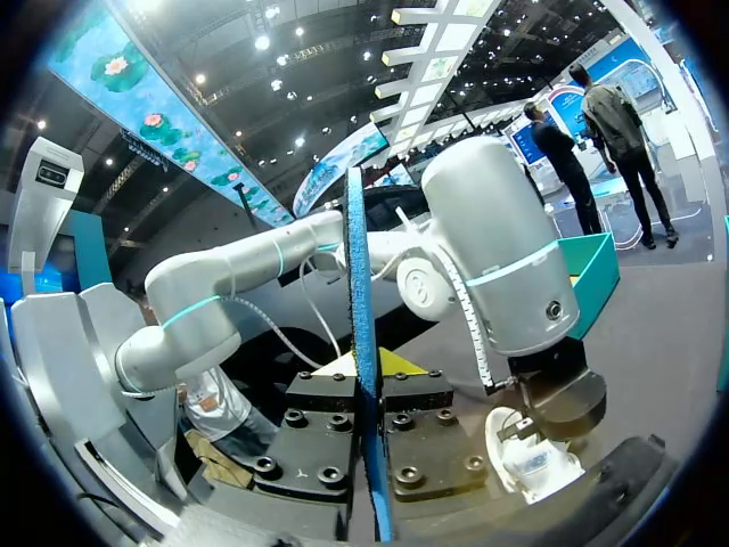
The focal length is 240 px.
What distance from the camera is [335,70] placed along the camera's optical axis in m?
4.580

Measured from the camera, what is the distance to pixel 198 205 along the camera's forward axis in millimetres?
5974

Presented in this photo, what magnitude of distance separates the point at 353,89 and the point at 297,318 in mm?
6115

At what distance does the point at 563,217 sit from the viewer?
134.46 inches

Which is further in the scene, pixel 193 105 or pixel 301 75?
pixel 301 75

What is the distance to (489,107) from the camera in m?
6.579

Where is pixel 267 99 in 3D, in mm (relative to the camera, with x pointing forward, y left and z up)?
(4504, 2488, 3950)

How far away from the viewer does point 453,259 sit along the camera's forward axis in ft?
0.676

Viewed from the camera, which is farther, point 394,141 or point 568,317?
point 394,141

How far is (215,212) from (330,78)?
199.64 inches

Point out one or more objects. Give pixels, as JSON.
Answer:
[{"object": "insole", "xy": [361, 285]}, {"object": "shoe", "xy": [530, 463]}]

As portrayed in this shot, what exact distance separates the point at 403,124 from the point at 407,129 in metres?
0.196

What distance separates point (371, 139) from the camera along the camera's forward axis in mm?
6841

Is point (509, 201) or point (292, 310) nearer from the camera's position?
point (509, 201)

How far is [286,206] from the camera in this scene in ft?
23.547

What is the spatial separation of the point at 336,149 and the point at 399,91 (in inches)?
104.76

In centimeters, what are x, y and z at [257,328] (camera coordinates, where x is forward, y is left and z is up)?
(243.1, 124.9, -73.8)

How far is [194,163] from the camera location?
4641 mm
